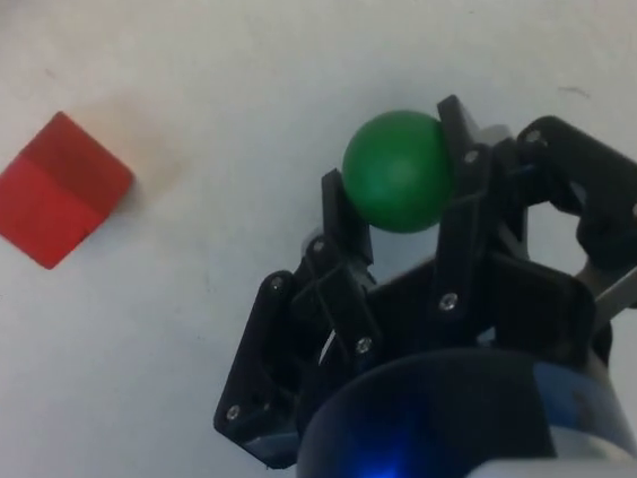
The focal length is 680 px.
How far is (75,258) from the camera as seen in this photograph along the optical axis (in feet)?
1.360

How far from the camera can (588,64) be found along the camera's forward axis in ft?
1.056

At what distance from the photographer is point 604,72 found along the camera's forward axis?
0.323 meters

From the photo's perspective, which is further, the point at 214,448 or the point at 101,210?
the point at 214,448

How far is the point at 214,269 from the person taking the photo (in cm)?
41.0

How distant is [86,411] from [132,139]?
0.756 feet

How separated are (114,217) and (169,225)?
3.2 centimetres

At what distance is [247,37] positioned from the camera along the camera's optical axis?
0.329 m

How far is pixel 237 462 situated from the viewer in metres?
0.514

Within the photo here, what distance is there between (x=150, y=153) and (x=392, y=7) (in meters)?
0.146

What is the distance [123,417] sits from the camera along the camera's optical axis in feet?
1.626

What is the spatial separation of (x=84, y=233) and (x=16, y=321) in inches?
5.76

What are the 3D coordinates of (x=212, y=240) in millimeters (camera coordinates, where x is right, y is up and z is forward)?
(-61, -1, 398)

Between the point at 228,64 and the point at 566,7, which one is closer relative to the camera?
the point at 566,7

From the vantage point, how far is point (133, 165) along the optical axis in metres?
0.374

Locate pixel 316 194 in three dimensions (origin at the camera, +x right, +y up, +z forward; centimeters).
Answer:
(-0.1, 2.4, 37.4)

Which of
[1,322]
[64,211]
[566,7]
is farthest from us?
[1,322]

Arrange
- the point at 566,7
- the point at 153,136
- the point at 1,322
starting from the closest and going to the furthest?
1. the point at 566,7
2. the point at 153,136
3. the point at 1,322

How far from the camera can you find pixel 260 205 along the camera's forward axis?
381mm

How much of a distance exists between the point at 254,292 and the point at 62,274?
11.8 centimetres

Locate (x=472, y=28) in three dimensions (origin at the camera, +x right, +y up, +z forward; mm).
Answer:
(70, 95, 317)

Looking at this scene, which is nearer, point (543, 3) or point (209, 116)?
point (543, 3)

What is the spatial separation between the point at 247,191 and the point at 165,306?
104 millimetres
